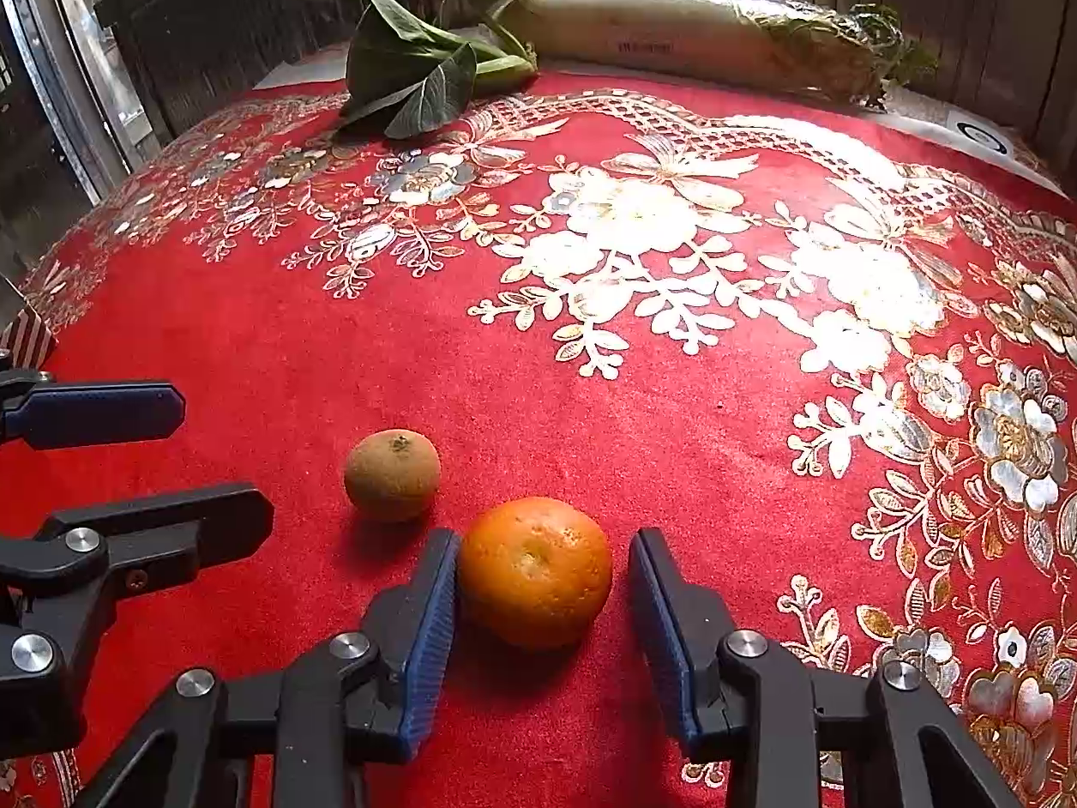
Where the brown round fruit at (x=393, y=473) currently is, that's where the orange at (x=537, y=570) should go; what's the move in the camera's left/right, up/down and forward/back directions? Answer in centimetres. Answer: Left by 3.6 cm, up by 1.6 cm and forward by 2.5 cm
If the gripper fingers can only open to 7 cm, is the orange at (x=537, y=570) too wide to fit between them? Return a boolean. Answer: False
